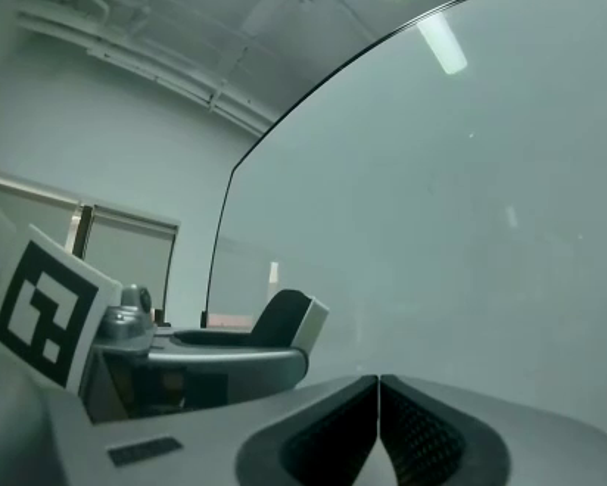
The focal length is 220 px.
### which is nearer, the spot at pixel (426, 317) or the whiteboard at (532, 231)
The whiteboard at (532, 231).

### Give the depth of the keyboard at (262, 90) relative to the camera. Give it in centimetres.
No keyboard in view.

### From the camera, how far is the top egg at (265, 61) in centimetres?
Not in view.

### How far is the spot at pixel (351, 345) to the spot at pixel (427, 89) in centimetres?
33.5 cm.

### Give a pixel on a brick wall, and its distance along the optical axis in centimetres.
Brick wall not visible.

